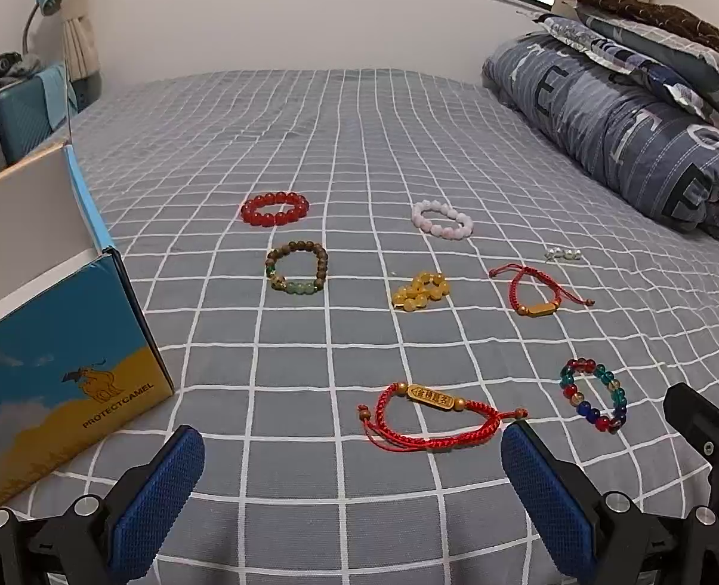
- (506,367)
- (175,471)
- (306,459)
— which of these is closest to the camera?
(175,471)

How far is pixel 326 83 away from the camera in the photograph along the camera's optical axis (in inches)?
39.09

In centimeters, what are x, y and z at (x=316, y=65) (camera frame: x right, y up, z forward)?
(-14.1, 78.1, 108.1)

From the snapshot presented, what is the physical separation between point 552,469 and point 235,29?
1376 mm

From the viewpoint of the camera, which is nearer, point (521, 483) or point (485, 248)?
point (521, 483)

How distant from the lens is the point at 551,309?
29.2 cm

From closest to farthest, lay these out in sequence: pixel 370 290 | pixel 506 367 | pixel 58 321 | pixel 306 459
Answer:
1. pixel 58 321
2. pixel 306 459
3. pixel 506 367
4. pixel 370 290

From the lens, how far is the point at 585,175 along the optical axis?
70.7 centimetres

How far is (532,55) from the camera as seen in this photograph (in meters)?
0.83

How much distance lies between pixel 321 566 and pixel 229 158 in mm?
577

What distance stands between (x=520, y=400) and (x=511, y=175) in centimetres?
49.0

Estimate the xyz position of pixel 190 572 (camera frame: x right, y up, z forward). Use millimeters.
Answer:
(-83, -133, 125)

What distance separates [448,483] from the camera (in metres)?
0.17

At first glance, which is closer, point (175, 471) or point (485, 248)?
point (175, 471)

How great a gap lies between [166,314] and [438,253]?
0.805 feet

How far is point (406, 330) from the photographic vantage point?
10.42 inches

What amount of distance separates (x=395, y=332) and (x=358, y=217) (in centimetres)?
17.1

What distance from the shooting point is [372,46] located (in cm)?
104.6

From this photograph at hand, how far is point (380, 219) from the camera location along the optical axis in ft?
1.28

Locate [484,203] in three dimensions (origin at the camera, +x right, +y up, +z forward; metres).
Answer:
(0.166, 0.121, 0.461)

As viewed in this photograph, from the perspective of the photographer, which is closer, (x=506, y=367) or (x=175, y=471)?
(x=175, y=471)

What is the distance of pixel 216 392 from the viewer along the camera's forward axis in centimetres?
20.8

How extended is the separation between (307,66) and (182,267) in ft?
3.56
